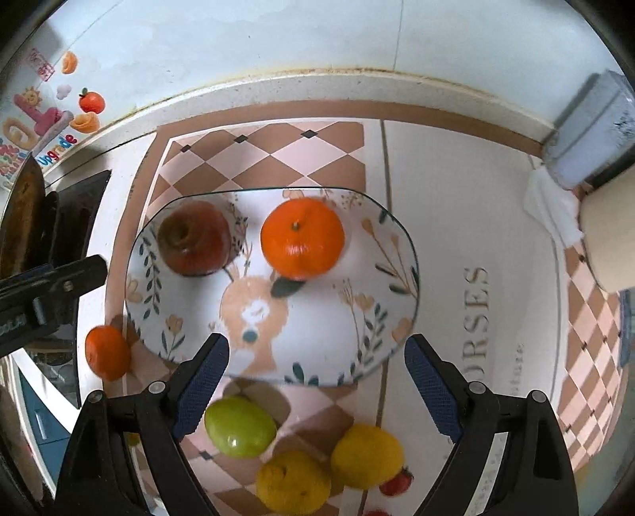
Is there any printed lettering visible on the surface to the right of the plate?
Yes, printed lettering is visible on the light panel there.
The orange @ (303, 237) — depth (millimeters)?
162
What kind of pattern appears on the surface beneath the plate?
The surface has a brown and pale pink diamond checkered pattern alongside a plain light panel with printed lettering.
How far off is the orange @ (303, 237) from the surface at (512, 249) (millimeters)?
219
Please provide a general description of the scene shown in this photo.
A decorated plate holding a reddish apple and an orange rests on a patterned surface, viewed from above between two dark gripper jaws. More fruit lies around the plate, including another orange, a green fruit and yellow fruits. A dark pan is partly visible at the left edge, and a white tissue or cloth lies at the right.
